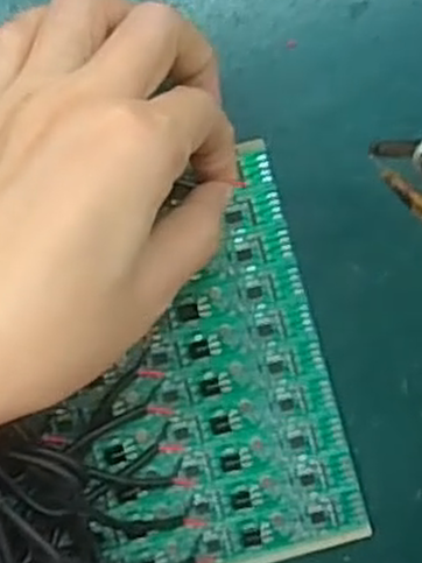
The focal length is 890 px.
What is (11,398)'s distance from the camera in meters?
0.222

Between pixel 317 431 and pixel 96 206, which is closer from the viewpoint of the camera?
pixel 96 206

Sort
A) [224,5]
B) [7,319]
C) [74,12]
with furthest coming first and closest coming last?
[224,5], [74,12], [7,319]

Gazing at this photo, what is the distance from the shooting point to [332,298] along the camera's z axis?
318 millimetres

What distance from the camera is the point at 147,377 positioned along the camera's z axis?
0.309 meters

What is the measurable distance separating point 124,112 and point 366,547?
181mm

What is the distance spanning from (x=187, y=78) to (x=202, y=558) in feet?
0.537

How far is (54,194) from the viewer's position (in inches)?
8.79

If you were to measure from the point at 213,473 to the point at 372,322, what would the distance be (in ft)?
0.253

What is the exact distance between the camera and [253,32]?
0.310 m

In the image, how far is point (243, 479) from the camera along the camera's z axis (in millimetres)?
312

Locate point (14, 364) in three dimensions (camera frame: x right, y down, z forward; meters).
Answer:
(-0.049, 0.021, 0.220)

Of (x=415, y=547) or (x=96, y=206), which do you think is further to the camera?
(x=415, y=547)

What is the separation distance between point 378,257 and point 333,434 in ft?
0.210

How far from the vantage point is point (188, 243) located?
262 millimetres

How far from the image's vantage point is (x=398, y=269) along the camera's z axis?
1.042 ft

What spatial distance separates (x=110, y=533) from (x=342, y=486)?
8.2 cm

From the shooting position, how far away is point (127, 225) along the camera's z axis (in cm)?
22.7

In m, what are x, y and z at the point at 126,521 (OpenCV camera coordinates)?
(-0.029, 0.083, 0.310)

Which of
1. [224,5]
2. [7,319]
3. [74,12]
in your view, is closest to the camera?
[7,319]

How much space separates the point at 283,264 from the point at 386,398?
0.197 ft

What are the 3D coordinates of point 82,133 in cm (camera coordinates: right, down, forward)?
(-3.3, -3.8, 22.7)

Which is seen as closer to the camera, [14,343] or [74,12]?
[14,343]
